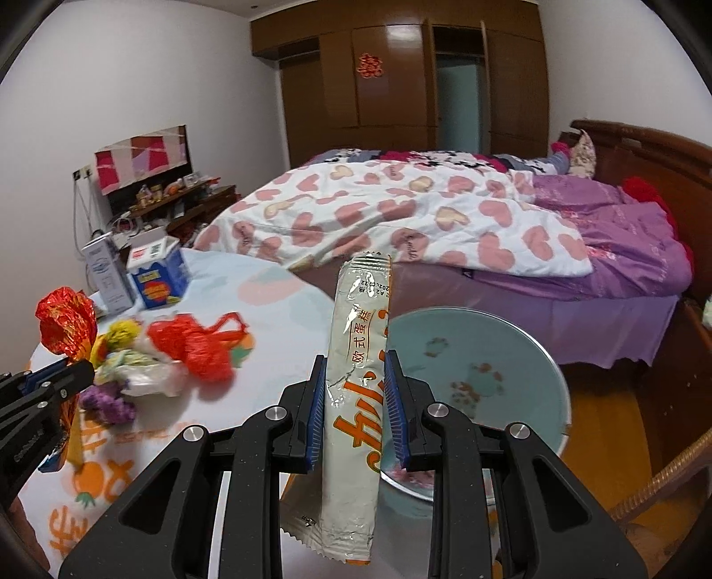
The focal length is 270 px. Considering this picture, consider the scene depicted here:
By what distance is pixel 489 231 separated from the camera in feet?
2.263

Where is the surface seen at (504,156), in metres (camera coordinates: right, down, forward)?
(0.997, -0.892, 1.441)

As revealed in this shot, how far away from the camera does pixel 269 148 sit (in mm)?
3379

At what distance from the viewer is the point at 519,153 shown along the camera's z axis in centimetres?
240.6

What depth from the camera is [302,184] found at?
1.116 metres

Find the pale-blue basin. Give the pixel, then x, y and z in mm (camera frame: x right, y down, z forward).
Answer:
(512, 330), at (177, 42, 265)

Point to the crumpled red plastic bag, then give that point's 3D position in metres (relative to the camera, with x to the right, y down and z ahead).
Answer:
[196,345], at (-0.135, 0.046, 0.209)

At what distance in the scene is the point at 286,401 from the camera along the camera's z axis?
8.6cm

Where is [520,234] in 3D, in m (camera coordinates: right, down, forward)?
(0.475, -0.164, 0.658)

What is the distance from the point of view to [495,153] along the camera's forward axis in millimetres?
2448

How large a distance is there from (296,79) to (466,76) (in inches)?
94.97

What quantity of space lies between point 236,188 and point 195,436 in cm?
339.7

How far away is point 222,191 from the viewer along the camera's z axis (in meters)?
2.173

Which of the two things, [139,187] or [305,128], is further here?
[305,128]

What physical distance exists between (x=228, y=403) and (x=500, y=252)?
0.694 metres

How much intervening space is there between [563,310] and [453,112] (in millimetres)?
3616

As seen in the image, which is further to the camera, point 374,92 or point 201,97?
point 374,92

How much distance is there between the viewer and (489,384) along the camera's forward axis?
0.312 meters

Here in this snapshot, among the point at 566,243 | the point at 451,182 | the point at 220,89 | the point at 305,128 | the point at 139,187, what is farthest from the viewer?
the point at 305,128

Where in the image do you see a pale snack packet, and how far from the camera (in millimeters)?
(356, 356), 116 millimeters

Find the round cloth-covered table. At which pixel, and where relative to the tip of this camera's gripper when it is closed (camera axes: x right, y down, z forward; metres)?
(276, 307), offset (-0.086, -0.019, 0.173)
